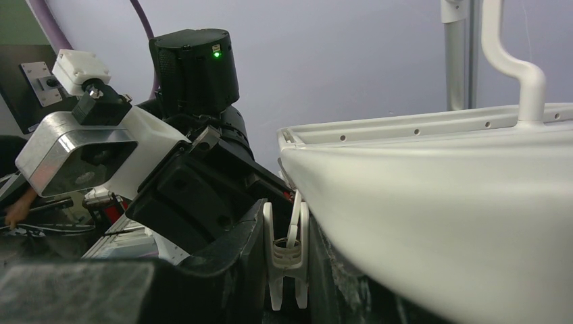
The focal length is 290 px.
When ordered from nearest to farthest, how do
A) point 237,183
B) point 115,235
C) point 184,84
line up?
point 237,183 → point 184,84 → point 115,235

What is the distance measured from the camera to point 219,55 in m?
0.216

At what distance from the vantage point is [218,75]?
222 mm

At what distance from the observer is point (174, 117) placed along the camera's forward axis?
235mm

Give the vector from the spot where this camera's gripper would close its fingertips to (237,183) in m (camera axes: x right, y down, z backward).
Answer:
(-0.033, -0.007, -0.043)

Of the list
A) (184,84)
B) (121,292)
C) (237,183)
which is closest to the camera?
(121,292)

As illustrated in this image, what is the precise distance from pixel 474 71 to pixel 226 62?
722 millimetres

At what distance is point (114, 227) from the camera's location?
1197 millimetres

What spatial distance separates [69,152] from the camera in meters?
0.140

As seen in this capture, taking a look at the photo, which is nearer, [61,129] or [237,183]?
[61,129]

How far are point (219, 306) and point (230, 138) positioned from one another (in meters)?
0.206

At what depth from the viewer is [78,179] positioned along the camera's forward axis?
15.9 centimetres

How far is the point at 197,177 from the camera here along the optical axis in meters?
0.169

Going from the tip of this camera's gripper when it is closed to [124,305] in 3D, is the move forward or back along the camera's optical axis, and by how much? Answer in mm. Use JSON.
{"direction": "back", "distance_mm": 118}

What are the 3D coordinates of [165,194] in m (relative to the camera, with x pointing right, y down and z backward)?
(-0.071, 0.016, -0.167)

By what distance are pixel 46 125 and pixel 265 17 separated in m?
0.691

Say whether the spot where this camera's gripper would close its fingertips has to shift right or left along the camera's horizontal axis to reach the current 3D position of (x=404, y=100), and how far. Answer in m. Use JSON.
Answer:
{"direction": "right", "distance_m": 0.311}

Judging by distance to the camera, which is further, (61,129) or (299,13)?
(299,13)

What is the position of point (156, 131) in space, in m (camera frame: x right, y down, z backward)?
(-0.079, -0.020, -0.174)

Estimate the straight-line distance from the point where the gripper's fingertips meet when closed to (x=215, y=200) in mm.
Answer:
49

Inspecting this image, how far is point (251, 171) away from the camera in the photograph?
0.657ft

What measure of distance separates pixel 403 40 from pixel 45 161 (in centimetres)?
77.1

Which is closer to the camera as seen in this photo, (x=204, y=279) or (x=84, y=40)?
(x=204, y=279)

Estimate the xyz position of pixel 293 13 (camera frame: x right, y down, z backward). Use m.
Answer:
(0.011, -0.377, -0.723)

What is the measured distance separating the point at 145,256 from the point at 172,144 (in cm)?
93.3

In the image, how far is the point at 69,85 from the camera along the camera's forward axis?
146 mm

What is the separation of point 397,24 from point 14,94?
97.3 cm
